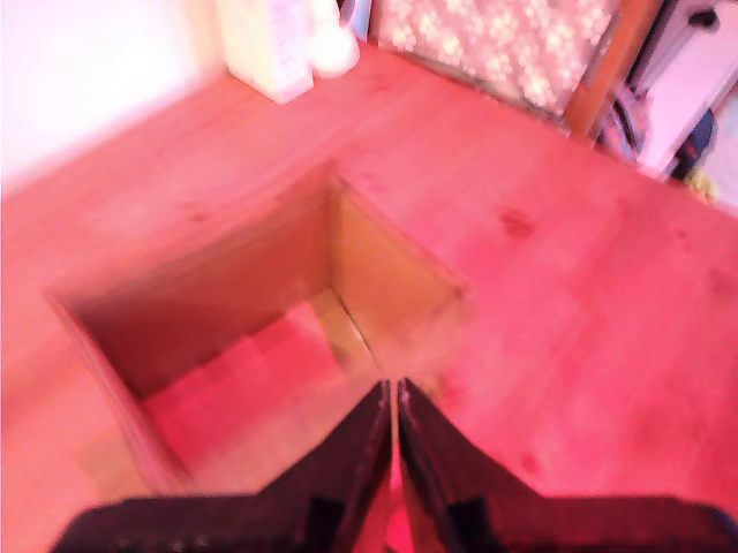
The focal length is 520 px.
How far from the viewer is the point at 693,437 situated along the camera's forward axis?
14.28 inches

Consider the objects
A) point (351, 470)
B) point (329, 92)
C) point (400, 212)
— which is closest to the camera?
point (351, 470)

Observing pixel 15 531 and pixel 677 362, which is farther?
pixel 677 362

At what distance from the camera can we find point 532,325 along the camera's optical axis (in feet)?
1.367

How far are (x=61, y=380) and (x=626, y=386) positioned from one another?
16.27 inches

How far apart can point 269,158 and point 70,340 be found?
25.4 centimetres

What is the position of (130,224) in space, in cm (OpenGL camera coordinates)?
(-22.1, 5.2, -47.9)

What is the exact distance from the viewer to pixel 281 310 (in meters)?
0.409

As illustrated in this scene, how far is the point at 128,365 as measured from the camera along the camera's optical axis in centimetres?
34.1

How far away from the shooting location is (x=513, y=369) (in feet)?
1.288

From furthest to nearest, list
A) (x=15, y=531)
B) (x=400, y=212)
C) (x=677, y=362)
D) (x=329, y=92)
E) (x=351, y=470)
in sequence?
(x=329, y=92) > (x=400, y=212) > (x=677, y=362) > (x=15, y=531) > (x=351, y=470)

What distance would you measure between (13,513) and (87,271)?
7.72 inches

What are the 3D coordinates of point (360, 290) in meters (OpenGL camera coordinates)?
(-0.009, -0.008, -0.394)

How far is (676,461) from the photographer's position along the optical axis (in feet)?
1.153

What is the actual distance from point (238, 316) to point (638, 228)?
367 mm

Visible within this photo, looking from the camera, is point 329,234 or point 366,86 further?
point 366,86

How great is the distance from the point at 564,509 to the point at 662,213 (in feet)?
1.704

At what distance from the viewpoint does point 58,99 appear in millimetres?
524

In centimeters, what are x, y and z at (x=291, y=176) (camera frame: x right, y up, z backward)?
(-8.2, 10.5, -52.2)

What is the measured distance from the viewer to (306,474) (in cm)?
8.4

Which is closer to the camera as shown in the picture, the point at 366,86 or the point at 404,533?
the point at 404,533

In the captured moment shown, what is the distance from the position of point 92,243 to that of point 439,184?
32.5 centimetres

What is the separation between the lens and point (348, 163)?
0.537 meters
